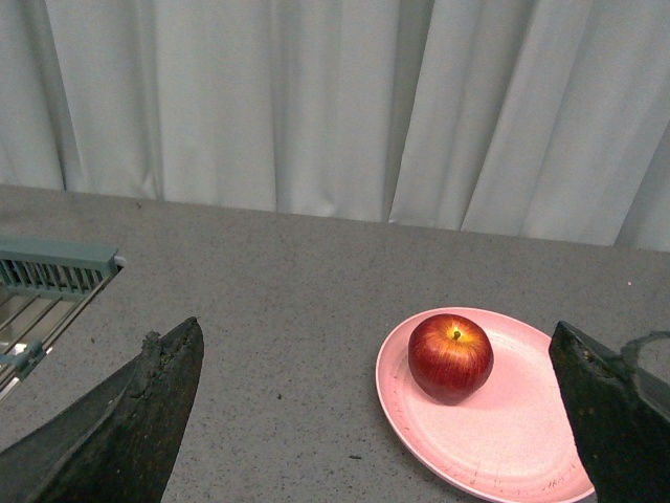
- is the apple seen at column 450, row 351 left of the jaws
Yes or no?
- No
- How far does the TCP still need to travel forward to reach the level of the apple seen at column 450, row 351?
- 8.2 inches from the fingertips.
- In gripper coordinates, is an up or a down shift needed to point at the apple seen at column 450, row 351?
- Shift down.
